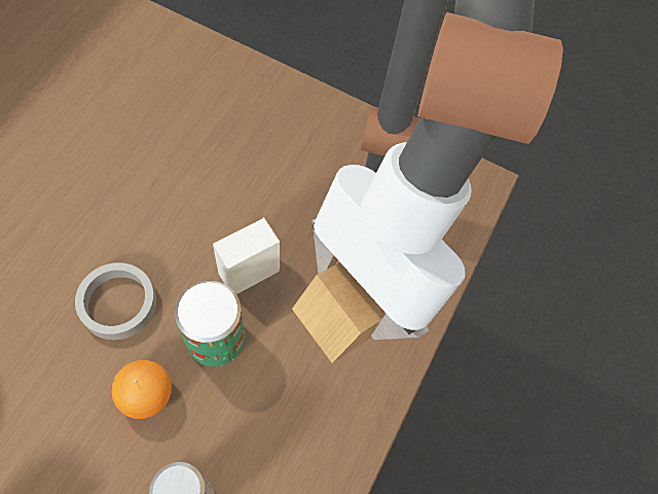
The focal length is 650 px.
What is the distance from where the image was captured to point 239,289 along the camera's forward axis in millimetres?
850

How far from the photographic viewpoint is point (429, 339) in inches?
33.58

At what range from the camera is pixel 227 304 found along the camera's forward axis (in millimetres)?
737

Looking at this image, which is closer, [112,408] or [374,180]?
[374,180]

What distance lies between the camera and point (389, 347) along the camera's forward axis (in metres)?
0.844

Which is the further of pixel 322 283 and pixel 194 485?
pixel 194 485

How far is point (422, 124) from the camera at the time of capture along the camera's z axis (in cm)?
36.6

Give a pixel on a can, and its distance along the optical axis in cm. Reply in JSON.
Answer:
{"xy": [211, 322], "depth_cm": 72.6}

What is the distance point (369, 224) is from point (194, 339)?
37.4cm

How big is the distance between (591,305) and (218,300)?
1.320m

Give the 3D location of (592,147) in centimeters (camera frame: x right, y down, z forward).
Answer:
(80.7, -30.4, 198.3)

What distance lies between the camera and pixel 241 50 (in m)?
1.038

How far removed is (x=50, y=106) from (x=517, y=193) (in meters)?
1.337

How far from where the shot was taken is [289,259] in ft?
2.910

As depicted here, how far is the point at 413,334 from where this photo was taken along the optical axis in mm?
451

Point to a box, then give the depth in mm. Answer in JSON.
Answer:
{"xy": [248, 256], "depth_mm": 782}

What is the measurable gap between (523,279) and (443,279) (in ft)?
4.721

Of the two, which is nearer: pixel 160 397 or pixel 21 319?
pixel 160 397

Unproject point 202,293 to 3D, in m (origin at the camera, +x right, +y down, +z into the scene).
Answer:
(-0.145, 0.053, 0.740)

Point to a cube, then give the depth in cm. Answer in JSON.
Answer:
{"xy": [338, 312], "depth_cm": 47.0}
